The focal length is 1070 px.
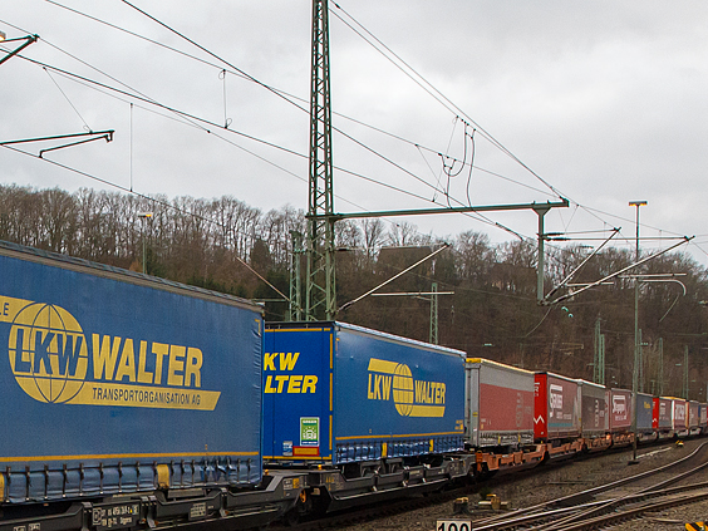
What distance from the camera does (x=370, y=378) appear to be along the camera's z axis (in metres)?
21.3

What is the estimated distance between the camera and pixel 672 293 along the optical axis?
6612cm

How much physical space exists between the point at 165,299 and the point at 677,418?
185ft

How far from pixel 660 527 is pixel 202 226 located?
34.3 metres

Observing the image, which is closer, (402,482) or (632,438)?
(402,482)

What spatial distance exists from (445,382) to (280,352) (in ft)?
23.7

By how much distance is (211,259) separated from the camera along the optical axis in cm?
5148

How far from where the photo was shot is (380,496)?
22900 millimetres

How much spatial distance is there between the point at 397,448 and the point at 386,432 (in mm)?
918

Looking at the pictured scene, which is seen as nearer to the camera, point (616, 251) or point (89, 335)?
point (89, 335)

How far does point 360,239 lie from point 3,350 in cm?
4533

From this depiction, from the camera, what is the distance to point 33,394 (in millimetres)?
11167

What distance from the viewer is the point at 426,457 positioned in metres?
25.5

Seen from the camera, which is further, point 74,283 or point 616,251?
point 616,251

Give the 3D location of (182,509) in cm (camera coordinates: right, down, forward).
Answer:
(-231, 329, 1407)

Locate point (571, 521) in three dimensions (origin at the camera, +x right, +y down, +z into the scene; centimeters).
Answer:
(417, 497, 2099)

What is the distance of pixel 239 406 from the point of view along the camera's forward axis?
16.2 metres

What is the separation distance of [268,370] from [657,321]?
5659cm

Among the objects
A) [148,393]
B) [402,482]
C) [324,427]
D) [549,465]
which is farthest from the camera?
[549,465]

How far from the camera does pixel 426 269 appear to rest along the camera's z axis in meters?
49.1

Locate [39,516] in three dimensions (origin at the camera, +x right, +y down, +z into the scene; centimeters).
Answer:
(-343, 274, 1119)

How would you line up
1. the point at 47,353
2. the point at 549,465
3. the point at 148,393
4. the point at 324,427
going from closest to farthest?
the point at 47,353 → the point at 148,393 → the point at 324,427 → the point at 549,465

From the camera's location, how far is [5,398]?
10717mm
